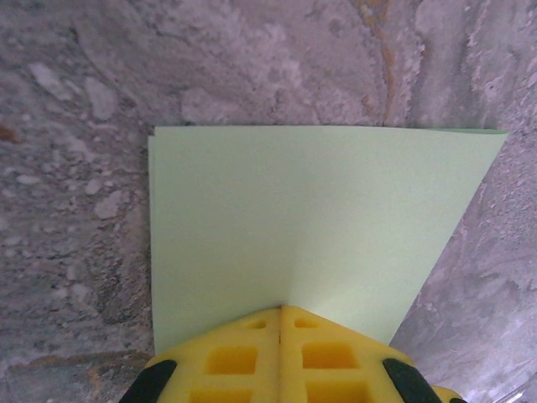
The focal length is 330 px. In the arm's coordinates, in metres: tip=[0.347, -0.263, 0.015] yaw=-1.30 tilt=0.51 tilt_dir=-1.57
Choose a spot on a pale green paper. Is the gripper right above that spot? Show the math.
Pale green paper: at (327, 220)
Where the gripper would land: (275, 323)
Offset right in the picture ≈ 0.013 m
Offset up in the picture ≈ 0.033 m
Picture right, in the arm's axes = (cos(yaw), sin(yaw)) = (cos(-1.30), sin(-1.30)) = (0.267, -0.964)
Picture up, in the arm's axes = (-sin(yaw), cos(yaw)) = (0.964, 0.267)
Move = offset right × picture right + offset up × picture up = 0.013 × (0.267, -0.964) + 0.033 × (0.964, 0.267) = (0.035, -0.004) m
Target = tip + move = (0.347, -0.263) + (0.035, -0.004) = (0.382, -0.267) m
Length of the move = √(0.035² + (-0.004)²) = 0.035 m
Lined up (within 0.02 m)? 0.035 ≥ 0.02, so no
